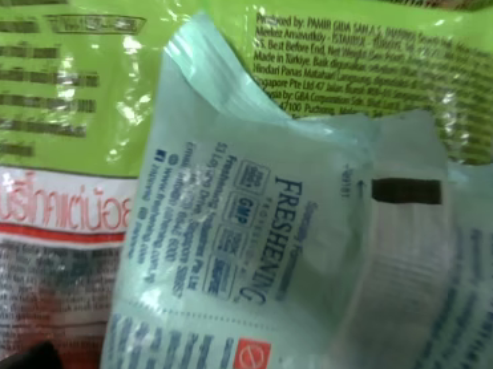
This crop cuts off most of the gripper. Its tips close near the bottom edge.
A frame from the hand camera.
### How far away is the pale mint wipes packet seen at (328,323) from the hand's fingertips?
0.032 meters

